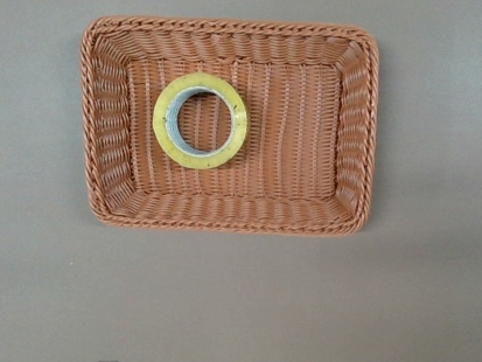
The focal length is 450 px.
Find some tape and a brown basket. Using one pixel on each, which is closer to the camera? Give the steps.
Tape: pixel (194, 83), depth ≈ 52.7 cm
Brown basket: pixel (298, 179), depth ≈ 60.1 cm
Comparison: 52.7 < 60.1
Closer: tape
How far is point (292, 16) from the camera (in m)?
0.569
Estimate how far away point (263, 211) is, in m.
0.581
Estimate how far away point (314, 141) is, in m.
0.592
